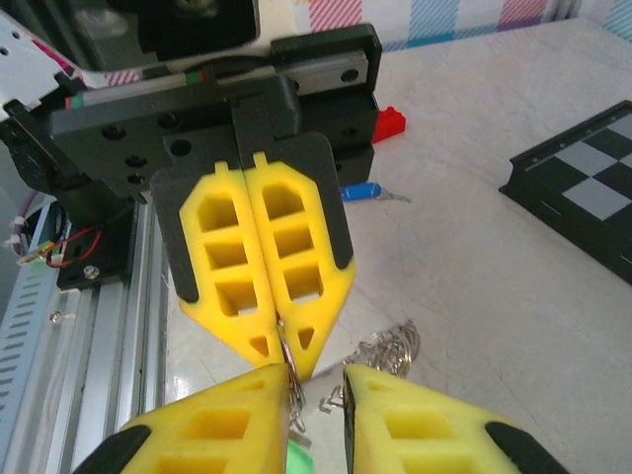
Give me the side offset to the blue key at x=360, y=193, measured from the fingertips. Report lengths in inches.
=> Right: 2.0 inches
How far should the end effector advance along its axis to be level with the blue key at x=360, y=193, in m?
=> Approximately 0.332 metres
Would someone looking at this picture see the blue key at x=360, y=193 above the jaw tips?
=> Yes
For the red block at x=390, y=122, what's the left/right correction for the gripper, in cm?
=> Right: 9.5 centimetres
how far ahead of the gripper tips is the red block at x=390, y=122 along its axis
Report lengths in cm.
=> Approximately 42.8 centimetres
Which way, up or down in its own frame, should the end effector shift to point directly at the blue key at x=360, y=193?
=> Down
